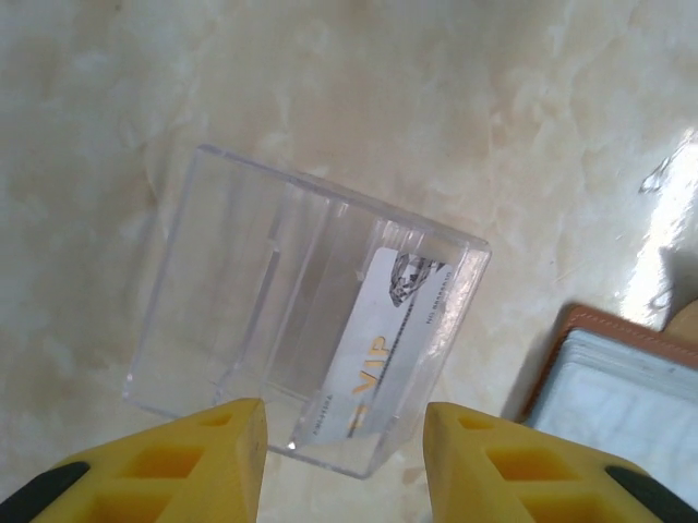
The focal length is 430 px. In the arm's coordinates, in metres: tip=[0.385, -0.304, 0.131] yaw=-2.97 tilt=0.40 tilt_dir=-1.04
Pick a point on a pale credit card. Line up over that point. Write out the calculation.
Pale credit card: at (398, 307)
Going straight down, the gripper lands at: (374, 333)
Error right in the image ~ 0.010 m
Error up in the image ~ 0.008 m
Image right, in the arm's axes = (cos(yaw), sin(yaw)) = (cos(-2.97), sin(-2.97)) = (-0.985, -0.171)
Image up, in the arm's axes = (-sin(yaw), cos(yaw)) = (0.171, -0.985)
Move = error right * image right + error up * image up = 0.010 * (-0.985, -0.171) + 0.008 * (0.171, -0.985) = (-0.008, -0.010) m
Target = tip + move = (0.385, -0.304) + (-0.008, -0.010) = (0.377, -0.314) m
Distance to move = sqrt((-0.008)**2 + (-0.010)**2) = 0.013 m
Already lined up (within 0.02 m)? 0.013 < 0.02, so yes
